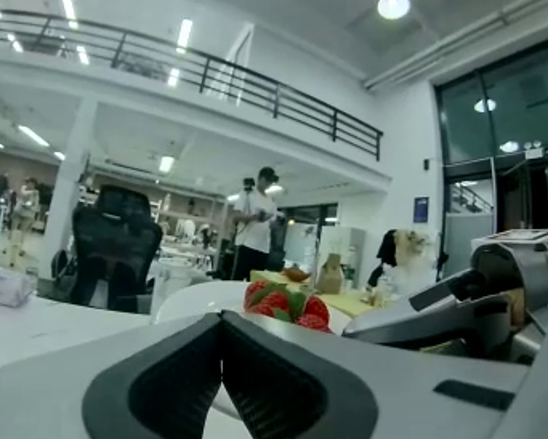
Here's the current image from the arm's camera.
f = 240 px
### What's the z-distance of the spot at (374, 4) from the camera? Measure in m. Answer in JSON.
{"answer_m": 3.69}

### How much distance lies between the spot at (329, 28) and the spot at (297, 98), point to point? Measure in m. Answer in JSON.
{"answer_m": 2.15}

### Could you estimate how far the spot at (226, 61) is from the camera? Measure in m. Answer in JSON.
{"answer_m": 3.38}

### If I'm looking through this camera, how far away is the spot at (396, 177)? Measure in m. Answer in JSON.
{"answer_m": 4.94}

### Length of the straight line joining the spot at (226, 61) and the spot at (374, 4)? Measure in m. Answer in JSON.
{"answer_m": 3.24}

